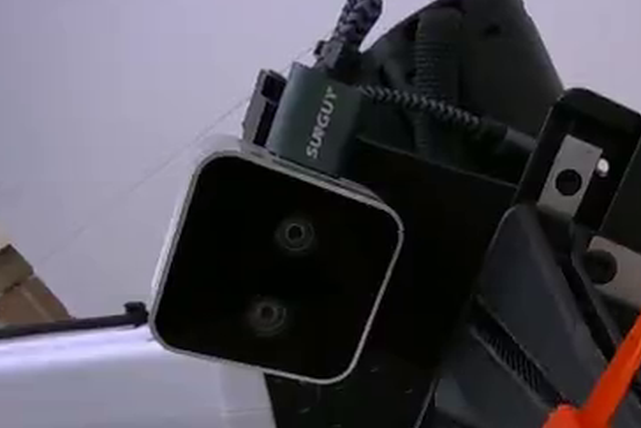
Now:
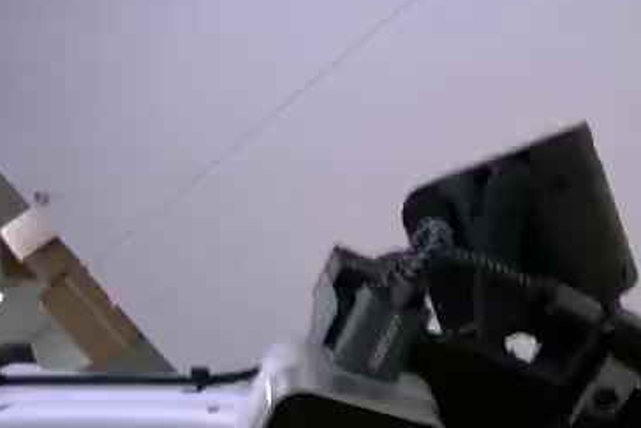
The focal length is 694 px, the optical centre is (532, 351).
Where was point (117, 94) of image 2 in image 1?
[69, 82]
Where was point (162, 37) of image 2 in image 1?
[120, 24]
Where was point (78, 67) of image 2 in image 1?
[27, 53]
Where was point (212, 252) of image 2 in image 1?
hidden
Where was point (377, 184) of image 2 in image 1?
hidden
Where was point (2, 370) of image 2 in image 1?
moved
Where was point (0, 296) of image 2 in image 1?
out of view
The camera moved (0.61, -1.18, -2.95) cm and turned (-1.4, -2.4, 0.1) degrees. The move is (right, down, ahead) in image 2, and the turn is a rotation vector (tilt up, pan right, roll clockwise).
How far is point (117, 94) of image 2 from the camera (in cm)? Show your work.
Same point in image 1: (69, 82)
Lens distortion: too large to triangulate
Depth ≈ 72.8 cm
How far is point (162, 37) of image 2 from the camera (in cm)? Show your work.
Same point in image 1: (120, 24)
Lens distortion: too large to triangulate
Depth ≈ 71.5 cm
